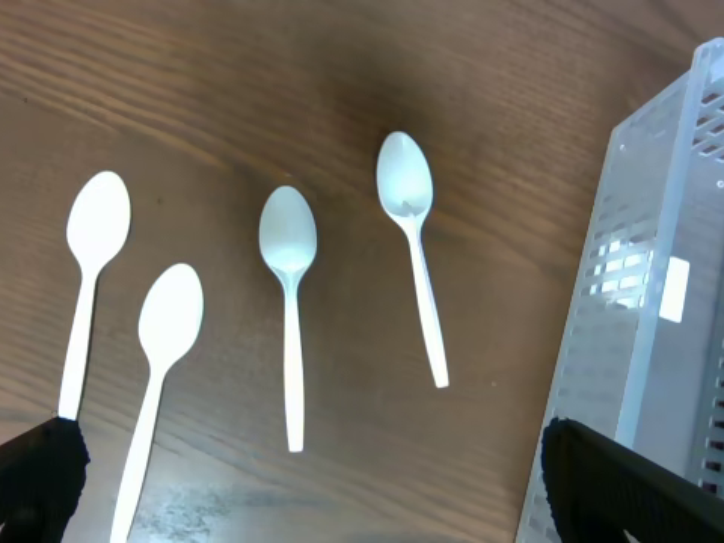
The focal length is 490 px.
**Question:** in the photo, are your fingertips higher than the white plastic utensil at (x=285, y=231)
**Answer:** No.

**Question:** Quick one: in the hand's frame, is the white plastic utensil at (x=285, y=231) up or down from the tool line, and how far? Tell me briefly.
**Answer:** It's 4.4 centimeters down.

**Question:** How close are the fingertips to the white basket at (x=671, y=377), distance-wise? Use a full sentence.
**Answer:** The gap from the gripper tips to the white basket at (x=671, y=377) is around 34.4 centimeters.

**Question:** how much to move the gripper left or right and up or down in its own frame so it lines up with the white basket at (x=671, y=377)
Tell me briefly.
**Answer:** Go 24.8 centimeters right and 13.7 centimeters down.

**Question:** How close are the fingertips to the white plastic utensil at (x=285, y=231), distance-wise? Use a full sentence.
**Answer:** The gap from the gripper tips to the white plastic utensil at (x=285, y=231) is around 23.1 centimeters.

